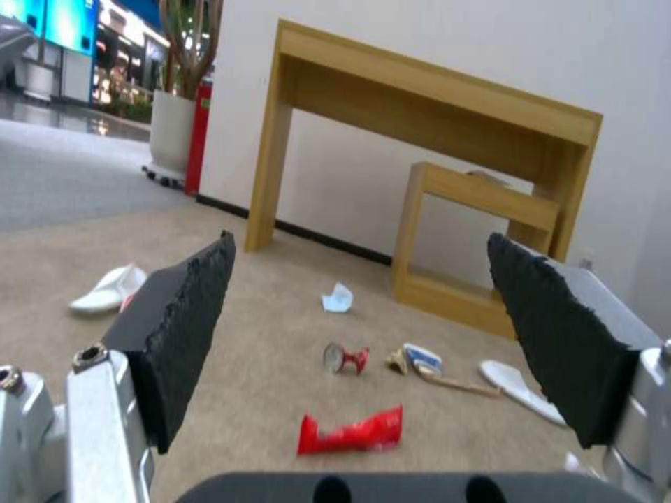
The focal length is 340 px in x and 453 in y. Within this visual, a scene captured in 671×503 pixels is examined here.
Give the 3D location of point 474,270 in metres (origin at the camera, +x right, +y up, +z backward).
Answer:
(0.844, -0.086, -2.072)

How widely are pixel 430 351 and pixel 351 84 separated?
1.095 metres

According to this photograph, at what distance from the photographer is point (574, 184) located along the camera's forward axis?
1389mm

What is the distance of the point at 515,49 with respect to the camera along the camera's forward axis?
1.940 metres

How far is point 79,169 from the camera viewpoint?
203.7 centimetres

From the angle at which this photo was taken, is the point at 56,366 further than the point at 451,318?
No

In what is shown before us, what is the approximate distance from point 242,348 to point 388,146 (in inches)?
59.44

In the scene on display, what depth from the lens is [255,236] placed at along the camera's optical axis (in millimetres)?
1565

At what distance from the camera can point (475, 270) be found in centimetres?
207.2

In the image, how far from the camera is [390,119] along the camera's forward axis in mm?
1730

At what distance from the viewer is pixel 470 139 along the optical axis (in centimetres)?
170.5

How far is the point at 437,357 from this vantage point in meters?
1.032

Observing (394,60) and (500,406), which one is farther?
(394,60)

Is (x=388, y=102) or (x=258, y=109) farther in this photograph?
(x=258, y=109)

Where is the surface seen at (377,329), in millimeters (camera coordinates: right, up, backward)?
(138, -202, -1165)

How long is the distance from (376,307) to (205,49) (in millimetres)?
1894

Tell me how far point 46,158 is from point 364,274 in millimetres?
2023

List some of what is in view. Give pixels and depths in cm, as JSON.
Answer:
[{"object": "long red wrapper", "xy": [349, 434], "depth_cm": 61.0}]
